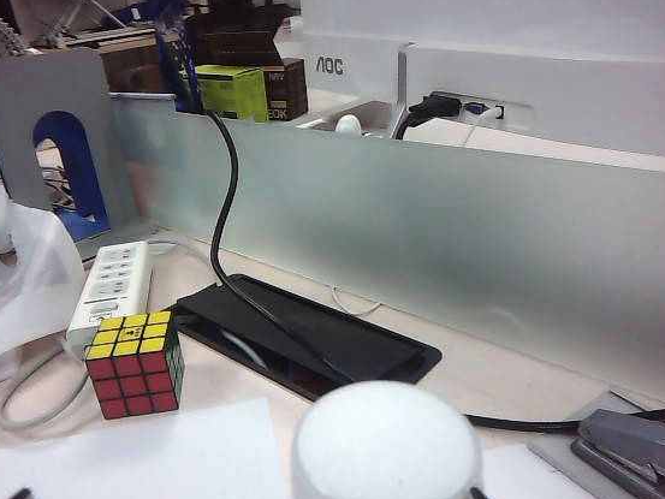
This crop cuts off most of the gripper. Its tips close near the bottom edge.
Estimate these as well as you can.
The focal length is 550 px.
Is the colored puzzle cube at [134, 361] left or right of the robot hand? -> left
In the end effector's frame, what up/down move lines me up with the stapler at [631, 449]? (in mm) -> down 170 mm
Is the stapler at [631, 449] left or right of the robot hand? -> right
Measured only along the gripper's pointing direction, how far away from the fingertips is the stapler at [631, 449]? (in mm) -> about 165 mm
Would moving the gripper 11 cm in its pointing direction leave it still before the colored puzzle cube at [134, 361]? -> yep
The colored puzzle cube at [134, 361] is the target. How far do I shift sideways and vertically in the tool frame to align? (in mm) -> left 119 mm; down 180 mm
